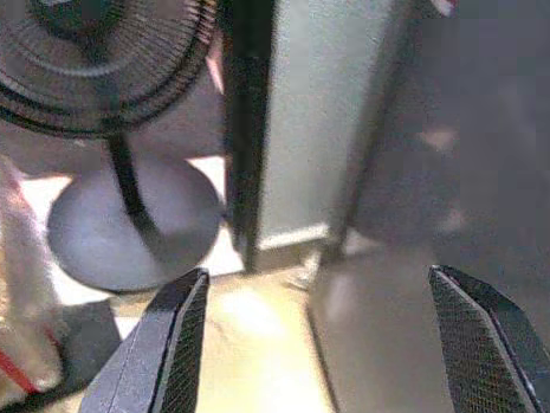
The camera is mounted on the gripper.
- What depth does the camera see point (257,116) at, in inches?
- 24.1 in
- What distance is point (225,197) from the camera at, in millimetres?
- 914 mm
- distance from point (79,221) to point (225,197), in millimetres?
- 268 mm
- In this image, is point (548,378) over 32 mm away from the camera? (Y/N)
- Y
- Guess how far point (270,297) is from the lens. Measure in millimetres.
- 902 mm
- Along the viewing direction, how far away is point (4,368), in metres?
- 0.598 m
